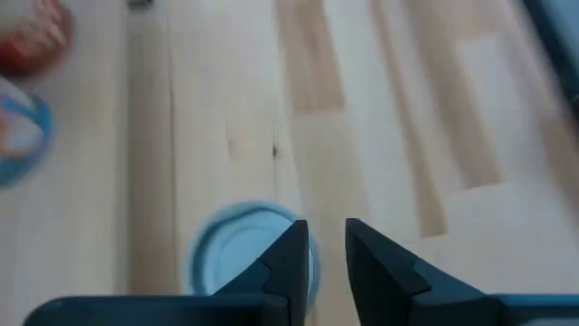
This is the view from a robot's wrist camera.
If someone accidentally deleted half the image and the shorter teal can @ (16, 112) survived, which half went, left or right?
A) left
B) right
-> B)
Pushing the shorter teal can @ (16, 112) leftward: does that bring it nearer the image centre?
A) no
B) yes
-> A)
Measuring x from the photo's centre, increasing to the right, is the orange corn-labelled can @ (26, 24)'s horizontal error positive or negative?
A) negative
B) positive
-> A)
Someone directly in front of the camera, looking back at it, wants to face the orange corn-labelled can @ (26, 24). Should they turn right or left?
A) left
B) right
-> B)
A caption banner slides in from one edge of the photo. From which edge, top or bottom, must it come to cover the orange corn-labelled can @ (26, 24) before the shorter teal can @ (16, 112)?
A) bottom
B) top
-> B)
